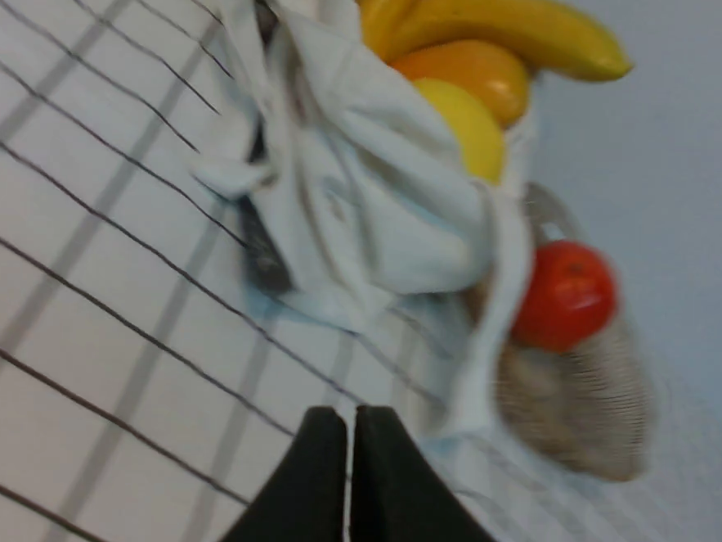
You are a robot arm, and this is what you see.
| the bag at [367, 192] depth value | 37.6 centimetres |
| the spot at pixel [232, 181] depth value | 33.6 centimetres |
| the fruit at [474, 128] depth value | 40.0 centimetres |
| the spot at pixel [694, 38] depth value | 55.5 centimetres |
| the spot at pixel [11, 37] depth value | 29.7 centimetres |
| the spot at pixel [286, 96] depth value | 37.8 centimetres |
